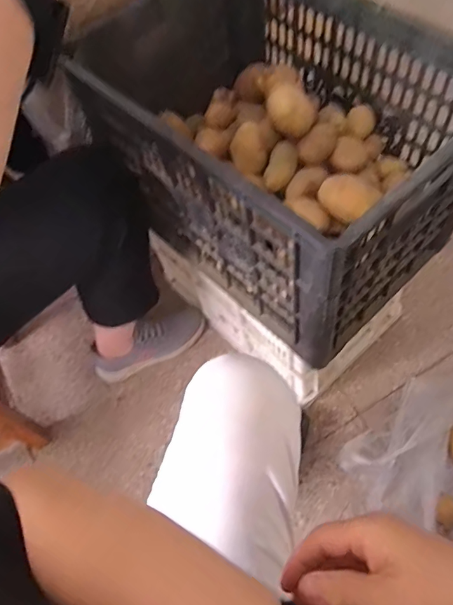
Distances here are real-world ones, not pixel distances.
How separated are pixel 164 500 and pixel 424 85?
61.2 centimetres

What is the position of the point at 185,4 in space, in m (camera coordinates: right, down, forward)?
(-0.059, -0.440, 0.695)

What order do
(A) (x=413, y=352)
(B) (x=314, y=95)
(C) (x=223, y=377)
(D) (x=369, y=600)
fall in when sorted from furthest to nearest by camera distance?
(A) (x=413, y=352)
(B) (x=314, y=95)
(C) (x=223, y=377)
(D) (x=369, y=600)

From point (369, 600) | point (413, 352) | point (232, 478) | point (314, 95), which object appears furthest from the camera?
point (413, 352)

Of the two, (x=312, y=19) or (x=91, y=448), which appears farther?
(x=91, y=448)

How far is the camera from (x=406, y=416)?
0.722 m

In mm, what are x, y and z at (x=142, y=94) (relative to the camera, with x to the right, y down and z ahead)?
(-137, -343, 775)

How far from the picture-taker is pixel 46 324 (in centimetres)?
110.9

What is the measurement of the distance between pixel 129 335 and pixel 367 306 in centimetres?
49.7

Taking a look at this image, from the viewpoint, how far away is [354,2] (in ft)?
1.991

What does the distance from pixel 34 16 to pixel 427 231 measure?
0.515 m

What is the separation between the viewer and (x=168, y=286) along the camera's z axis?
3.703 ft

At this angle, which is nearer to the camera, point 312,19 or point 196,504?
point 196,504

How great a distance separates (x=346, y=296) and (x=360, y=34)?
0.377m

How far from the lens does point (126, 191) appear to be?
23.76 inches

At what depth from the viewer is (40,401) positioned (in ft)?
3.262

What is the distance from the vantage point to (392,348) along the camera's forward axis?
0.919m

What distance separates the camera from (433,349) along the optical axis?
904 mm

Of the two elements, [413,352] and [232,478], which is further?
[413,352]

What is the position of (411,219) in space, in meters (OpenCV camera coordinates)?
(0.224, -0.100, 0.526)

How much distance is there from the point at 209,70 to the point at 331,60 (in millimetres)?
232

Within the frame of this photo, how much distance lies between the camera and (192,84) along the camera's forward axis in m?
0.821

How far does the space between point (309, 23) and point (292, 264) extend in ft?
1.345
